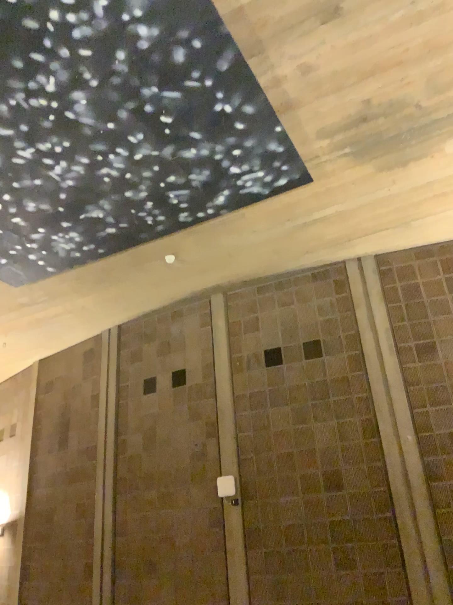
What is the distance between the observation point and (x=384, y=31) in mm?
3479

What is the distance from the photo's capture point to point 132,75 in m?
3.58

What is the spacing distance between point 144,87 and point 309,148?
1.58 meters

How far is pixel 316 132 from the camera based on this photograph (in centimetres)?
430

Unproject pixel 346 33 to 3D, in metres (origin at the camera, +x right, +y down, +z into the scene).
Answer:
(0.83, -1.80, 3.47)

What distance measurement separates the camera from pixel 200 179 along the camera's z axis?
4.75 metres

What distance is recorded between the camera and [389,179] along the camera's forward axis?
194 inches

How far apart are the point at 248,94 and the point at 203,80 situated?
0.37 metres

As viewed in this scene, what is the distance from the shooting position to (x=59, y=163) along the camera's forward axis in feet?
14.2

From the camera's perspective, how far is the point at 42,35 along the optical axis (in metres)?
3.26

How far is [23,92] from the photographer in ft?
12.0

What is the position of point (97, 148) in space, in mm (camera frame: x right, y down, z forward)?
(-1072, -1225, 4207)

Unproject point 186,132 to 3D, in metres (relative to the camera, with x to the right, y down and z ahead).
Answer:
(-0.32, -1.33, 4.11)

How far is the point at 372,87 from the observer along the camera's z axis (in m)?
3.90
